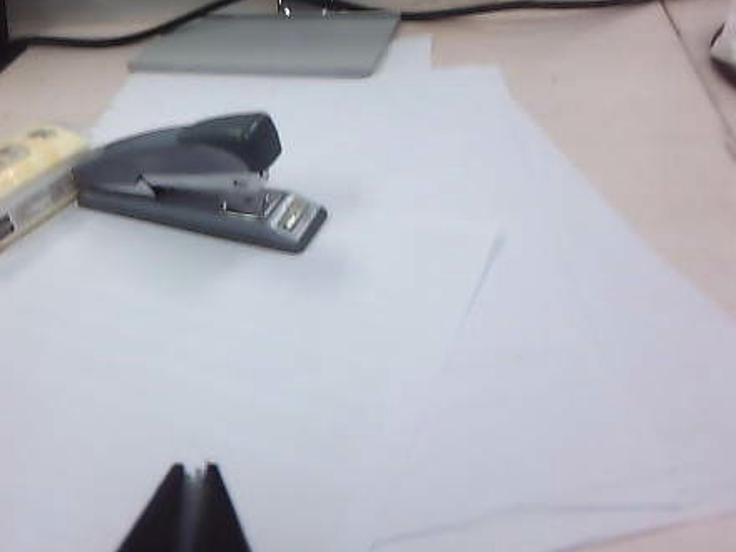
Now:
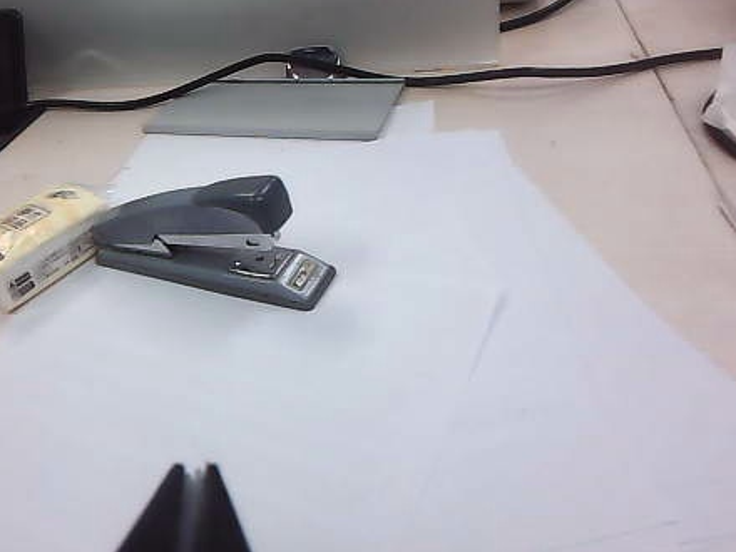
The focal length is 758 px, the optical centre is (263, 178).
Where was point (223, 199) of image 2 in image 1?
[209, 139]
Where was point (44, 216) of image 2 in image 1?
[23, 157]
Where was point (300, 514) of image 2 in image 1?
[287, 462]
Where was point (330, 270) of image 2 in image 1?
[321, 211]
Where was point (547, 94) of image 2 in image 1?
[549, 28]
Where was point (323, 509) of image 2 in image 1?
[311, 457]
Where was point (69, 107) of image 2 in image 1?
[52, 44]
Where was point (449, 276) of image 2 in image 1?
[444, 218]
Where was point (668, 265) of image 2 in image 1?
[672, 204]
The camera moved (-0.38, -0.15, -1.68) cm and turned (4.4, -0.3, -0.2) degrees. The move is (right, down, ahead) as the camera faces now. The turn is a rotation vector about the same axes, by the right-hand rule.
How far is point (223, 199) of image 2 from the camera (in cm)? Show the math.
Match in image 1: (209, 139)
Lens distortion: small
With the camera's turn undone = (209, 139) rotated by (-4.4, 0.3, 0.2) degrees = (213, 197)
Parallax in x = 213 − 223 = -10 px
Pixels from centre = 213 − 263 = -50 px
Depth = (focal length × move right − pixels from centre × move ahead) / parallax = (758 × (-0.38) − (-50) × (-1.68)) / (-10) = (-288.04 − 84) / (-10) = -372.04 / (-10) = 37.2 cm
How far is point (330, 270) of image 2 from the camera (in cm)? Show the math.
Match in image 1: (321, 211)
Lens distortion: small
With the camera's turn undone = (321, 211) rotated by (-4.4, 0.3, 0.2) degrees = (325, 270)
Parallax in x = 325 − 330 = -5 px, too small to triangulate
Depth ≈ 38.1 cm
